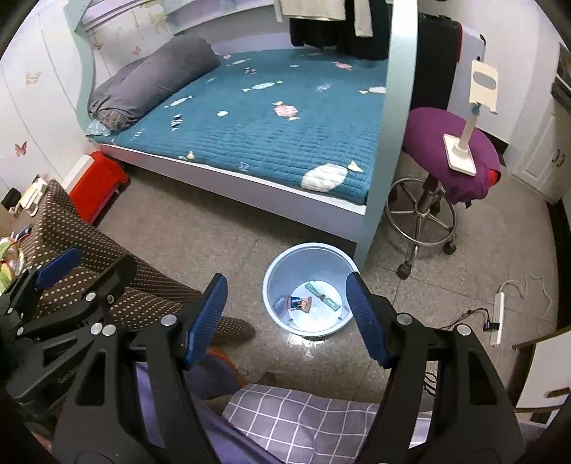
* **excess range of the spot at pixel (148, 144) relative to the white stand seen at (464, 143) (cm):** 40.0
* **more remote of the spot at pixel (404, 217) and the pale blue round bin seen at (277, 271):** spot at pixel (404, 217)
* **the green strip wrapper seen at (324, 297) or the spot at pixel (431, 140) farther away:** green strip wrapper seen at (324, 297)
